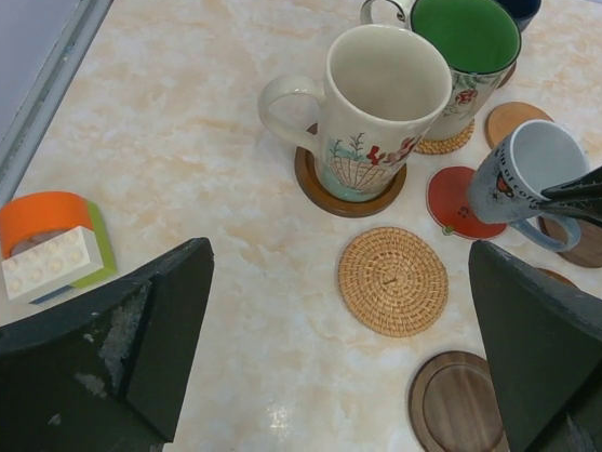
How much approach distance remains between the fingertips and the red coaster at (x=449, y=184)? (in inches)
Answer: 9.0 inches
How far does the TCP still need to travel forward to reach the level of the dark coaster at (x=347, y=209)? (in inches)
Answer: 7.3 inches
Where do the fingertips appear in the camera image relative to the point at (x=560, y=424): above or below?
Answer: Above
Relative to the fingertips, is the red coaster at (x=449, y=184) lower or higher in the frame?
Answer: Higher
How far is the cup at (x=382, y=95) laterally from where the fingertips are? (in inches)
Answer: Right by 1.5 inches
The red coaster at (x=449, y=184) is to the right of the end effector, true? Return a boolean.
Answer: True
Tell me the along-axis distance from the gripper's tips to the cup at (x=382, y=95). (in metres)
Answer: 0.242 metres
